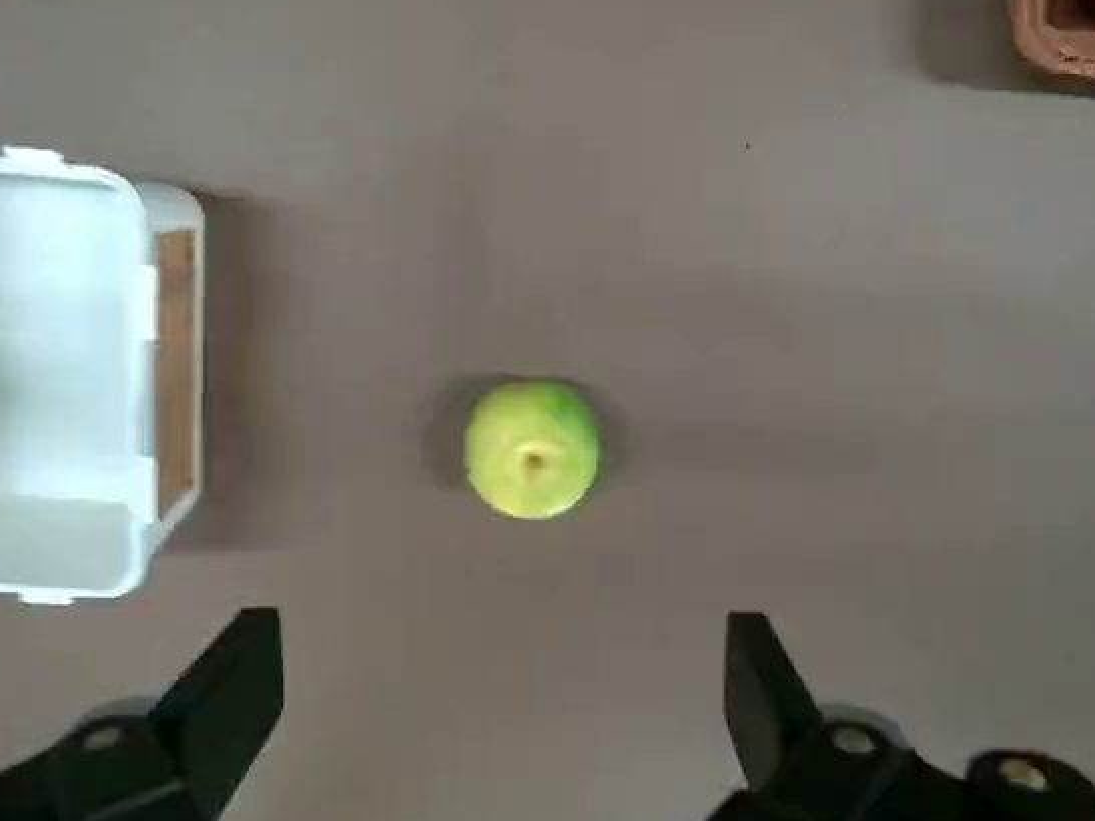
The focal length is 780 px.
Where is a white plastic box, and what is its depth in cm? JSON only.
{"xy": [53, 370], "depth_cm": 47.5}
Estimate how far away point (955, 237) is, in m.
0.50
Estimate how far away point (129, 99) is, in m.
0.45
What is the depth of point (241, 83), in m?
0.45
